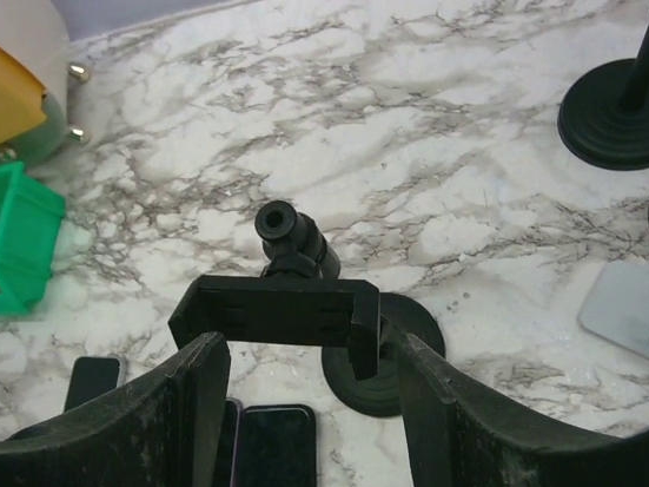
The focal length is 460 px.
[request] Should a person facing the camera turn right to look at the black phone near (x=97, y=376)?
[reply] yes
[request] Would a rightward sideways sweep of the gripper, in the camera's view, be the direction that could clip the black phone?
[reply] no
